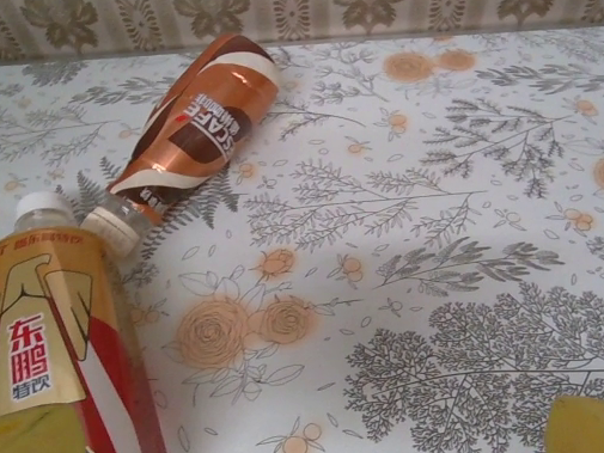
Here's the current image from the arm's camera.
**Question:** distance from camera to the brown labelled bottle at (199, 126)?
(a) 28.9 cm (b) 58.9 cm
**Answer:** (a)

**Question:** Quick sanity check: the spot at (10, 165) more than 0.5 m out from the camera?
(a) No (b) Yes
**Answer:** (a)

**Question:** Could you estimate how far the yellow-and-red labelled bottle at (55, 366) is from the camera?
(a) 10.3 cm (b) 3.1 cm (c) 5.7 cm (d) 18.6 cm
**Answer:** (d)

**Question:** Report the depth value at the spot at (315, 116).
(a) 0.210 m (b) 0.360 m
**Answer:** (b)

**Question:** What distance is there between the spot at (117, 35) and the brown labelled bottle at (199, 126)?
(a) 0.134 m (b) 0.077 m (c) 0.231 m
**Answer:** (c)

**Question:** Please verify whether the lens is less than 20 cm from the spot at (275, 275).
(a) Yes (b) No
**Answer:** (b)

